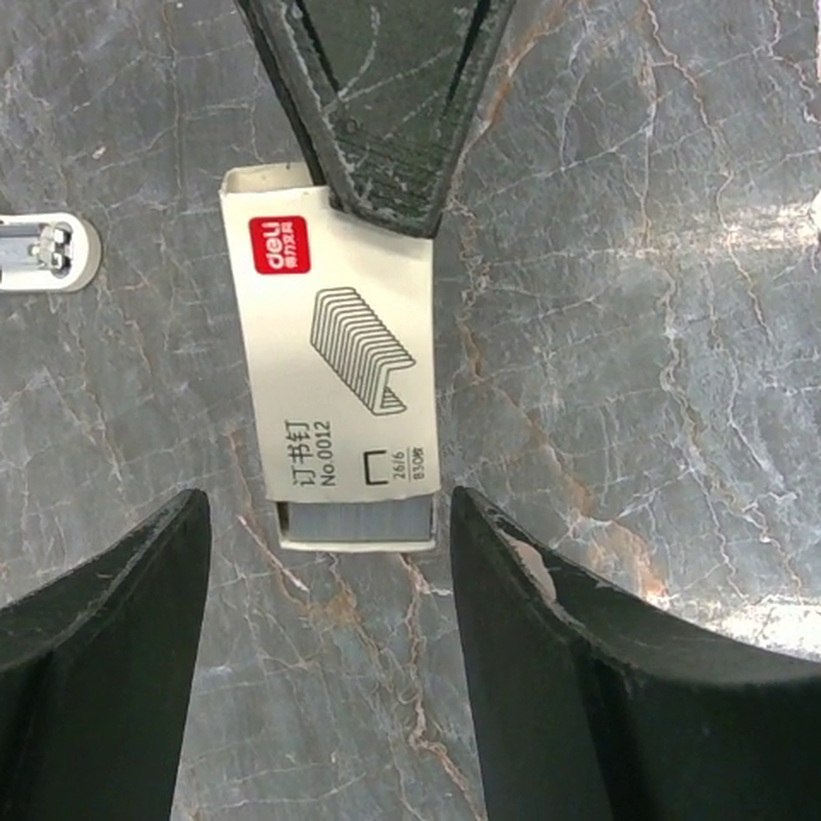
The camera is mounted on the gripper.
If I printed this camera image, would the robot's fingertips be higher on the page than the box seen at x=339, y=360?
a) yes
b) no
b) no
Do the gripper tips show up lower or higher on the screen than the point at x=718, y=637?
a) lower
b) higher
b) higher
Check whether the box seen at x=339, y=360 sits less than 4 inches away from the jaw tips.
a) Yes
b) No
a) Yes
